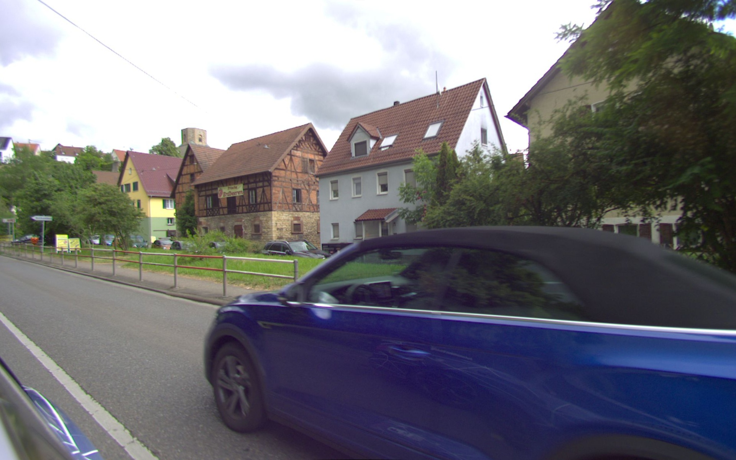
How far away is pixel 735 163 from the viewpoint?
14.9 ft

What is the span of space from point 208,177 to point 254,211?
8.15 metres

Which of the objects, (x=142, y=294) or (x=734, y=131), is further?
(x=142, y=294)

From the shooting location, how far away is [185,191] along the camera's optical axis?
4105 centimetres

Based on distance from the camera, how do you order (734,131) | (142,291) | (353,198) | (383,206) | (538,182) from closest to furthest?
(734,131), (538,182), (142,291), (383,206), (353,198)

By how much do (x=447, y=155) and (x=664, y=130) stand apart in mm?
13782

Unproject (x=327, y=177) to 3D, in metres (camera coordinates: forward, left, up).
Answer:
(27.11, 2.47, 3.54)

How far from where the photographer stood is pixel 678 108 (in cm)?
557

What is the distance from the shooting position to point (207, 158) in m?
44.2

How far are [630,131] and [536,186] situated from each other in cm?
162

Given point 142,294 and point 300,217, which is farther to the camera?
point 300,217

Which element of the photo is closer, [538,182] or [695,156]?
[695,156]

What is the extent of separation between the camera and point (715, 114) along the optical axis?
5.31 m

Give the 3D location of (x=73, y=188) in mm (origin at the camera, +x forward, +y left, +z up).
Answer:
(33782, 25560, 3456)

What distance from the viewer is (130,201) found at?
23639mm

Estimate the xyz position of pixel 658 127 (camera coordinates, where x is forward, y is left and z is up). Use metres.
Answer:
(4.98, -3.86, 1.28)

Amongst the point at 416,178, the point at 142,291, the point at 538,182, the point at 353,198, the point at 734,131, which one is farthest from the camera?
the point at 353,198

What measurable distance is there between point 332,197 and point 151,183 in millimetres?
43623

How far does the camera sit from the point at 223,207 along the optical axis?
119ft

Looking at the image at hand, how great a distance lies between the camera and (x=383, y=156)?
77.9 ft

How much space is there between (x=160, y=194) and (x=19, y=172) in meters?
38.5

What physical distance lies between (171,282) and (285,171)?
22.4 m

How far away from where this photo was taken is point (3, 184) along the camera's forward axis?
7741cm
